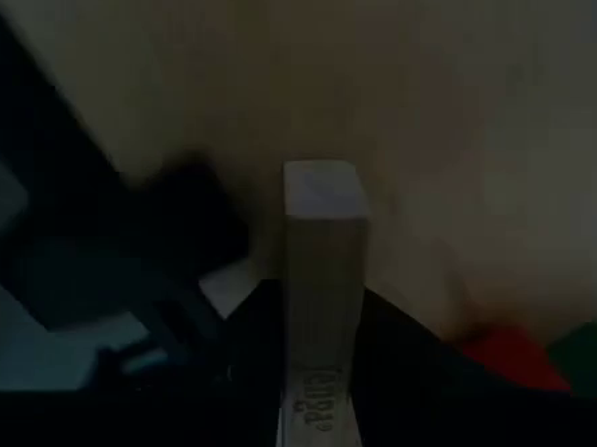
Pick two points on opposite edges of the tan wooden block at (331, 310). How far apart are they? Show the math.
Physical span ~ 1.4 cm
Edges: (284, 310), (359, 311)
Span in the image = sqrt((359 - 284)**2 + (311 - 310)**2) = 75 px
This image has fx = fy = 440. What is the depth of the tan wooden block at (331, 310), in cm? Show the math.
Depth = focal length * physical span / span in the image = 440 * 1.4 / 75 = 8.2 cm
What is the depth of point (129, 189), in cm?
9.5
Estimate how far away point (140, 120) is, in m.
0.087
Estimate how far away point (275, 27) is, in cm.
7.9
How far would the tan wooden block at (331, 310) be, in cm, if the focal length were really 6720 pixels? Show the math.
Depth = focal length * physical span / span in the image = 6720 * 1.4 / 75 = 125.4 cm
